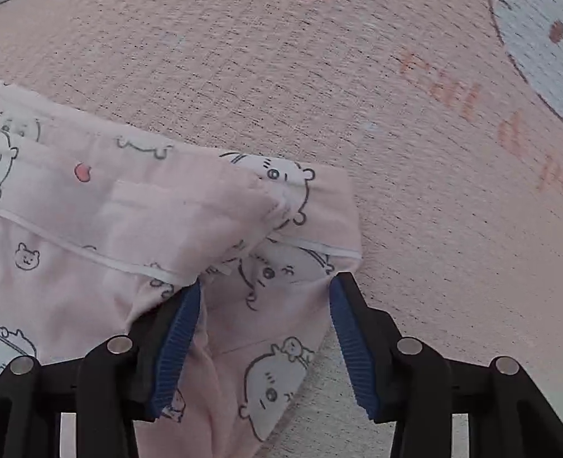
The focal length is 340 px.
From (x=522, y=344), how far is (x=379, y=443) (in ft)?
0.358

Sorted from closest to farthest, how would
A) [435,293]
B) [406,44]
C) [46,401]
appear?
1. [46,401]
2. [406,44]
3. [435,293]

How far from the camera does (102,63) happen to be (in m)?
0.157

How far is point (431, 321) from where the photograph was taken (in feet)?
0.554

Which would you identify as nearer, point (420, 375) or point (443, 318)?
point (420, 375)

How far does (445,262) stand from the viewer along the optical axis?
0.557ft

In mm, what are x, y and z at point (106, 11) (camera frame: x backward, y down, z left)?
(-150, -124, 100)

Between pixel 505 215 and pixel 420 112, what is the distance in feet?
0.263

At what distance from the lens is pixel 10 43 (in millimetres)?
154

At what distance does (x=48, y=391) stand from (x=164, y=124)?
0.448 feet

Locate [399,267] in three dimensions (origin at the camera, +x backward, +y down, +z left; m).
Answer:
(-0.169, 0.020, -0.060)

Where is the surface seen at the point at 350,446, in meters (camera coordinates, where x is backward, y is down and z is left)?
(-0.152, 0.115, -0.038)

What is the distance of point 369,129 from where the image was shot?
6.29 inches

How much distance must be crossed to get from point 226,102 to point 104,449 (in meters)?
0.152

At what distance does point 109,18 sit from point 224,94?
0.088 metres

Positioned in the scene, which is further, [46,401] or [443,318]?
[443,318]

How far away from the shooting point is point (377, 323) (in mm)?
89

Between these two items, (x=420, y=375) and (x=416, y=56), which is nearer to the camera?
(x=420, y=375)

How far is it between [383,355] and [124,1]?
0.206m

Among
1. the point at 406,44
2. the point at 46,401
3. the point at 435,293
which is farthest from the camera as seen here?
the point at 435,293

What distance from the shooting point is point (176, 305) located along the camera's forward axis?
0.304 ft

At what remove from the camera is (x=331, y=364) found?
0.152 metres

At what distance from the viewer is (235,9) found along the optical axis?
0.141 meters
